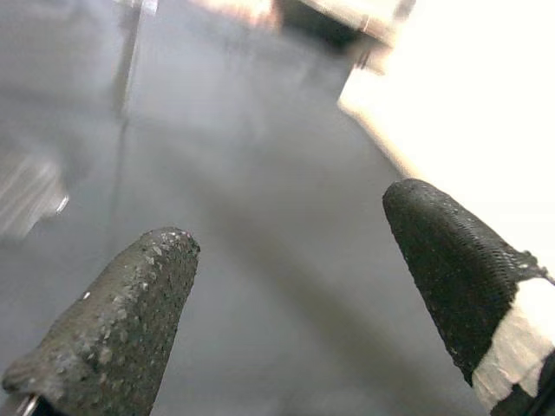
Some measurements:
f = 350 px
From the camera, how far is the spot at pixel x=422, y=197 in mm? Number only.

88

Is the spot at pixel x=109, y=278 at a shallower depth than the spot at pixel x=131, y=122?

Yes

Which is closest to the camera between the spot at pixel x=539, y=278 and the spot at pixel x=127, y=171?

spot at pixel x=539, y=278

